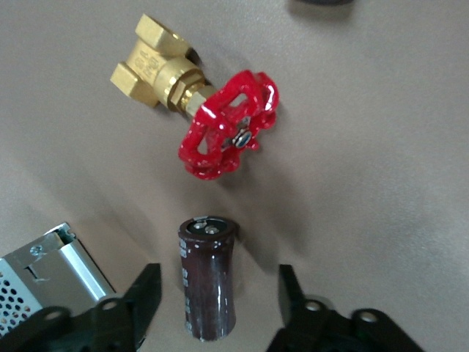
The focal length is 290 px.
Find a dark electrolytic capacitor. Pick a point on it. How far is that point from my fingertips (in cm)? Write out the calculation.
Where the fingertips would meet: at (219, 286), depth ≈ 16.4 cm
Dark electrolytic capacitor: at (206, 236), depth ≈ 14.1 cm
Forward = object depth − fingertip depth = 14.1 − 16.4 = -2.3 cm
Right of the fingertips ≈ -0.5 cm
Down from the fingertips ≈ -3.4 cm
Distance = √(forward² + right² + down²) = √((-2.3)² + (-0.5)² + (-3.4)²) = 4.1 cm
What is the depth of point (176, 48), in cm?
12.5
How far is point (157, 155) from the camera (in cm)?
16.0
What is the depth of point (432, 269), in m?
0.148
